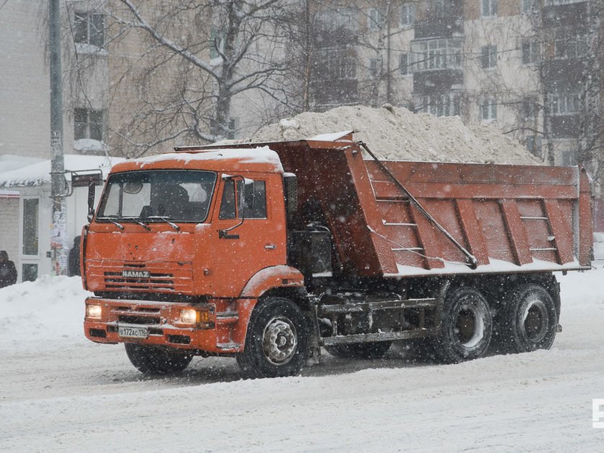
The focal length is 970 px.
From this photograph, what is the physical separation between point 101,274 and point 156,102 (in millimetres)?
13886

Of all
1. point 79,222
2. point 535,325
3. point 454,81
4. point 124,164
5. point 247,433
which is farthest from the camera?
point 454,81

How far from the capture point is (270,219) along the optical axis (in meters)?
10.8

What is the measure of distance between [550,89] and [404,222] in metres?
24.1

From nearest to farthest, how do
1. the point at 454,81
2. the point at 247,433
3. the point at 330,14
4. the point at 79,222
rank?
the point at 247,433 < the point at 79,222 < the point at 330,14 < the point at 454,81

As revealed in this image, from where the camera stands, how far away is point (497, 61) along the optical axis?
4696cm

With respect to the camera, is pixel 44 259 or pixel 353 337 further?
pixel 44 259

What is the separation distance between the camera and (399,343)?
46.4 ft

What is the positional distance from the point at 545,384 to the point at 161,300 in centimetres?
418

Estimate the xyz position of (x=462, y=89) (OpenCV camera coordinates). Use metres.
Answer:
(7.31, -6.24, 43.99)

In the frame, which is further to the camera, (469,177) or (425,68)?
(425,68)

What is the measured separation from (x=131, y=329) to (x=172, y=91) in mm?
14301

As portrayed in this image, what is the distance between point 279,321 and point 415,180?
8.93ft

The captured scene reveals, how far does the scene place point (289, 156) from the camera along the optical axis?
1152cm

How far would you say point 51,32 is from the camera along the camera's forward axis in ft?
60.3

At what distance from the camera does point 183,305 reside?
33.4 ft

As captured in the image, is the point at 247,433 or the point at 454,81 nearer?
the point at 247,433

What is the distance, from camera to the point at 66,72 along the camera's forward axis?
24.6 meters

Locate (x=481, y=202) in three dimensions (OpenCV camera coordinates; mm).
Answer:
(2421, -321, 13037)

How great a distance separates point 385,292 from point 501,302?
7.43 feet

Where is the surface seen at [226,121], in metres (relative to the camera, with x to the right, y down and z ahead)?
(-1.87, -2.61, 24.00)

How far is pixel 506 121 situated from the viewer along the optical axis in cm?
4914

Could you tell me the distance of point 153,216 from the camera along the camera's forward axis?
34.6 feet
